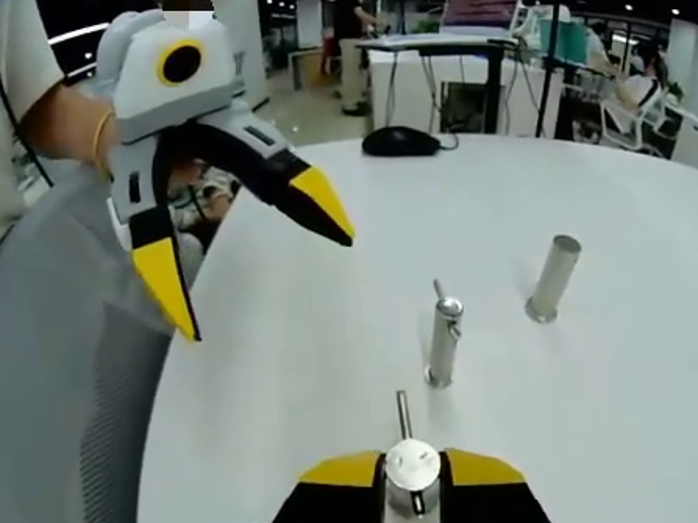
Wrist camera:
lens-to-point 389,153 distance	44 cm.
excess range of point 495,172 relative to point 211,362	18 cm.
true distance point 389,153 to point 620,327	36 cm.
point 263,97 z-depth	425 cm.
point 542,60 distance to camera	139 cm.
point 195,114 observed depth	18 cm.
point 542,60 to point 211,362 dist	206 cm.
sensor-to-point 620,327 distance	19 cm.
